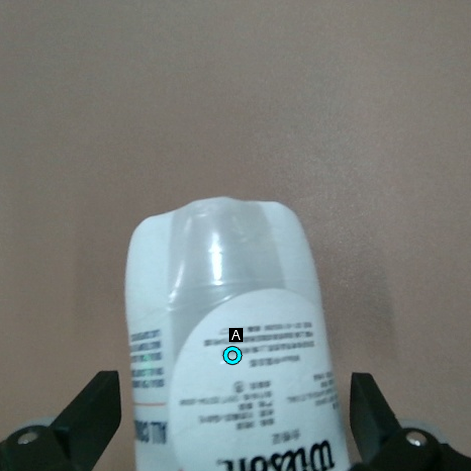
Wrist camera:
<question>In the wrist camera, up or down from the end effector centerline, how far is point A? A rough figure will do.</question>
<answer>Up: 4 centimeters</answer>
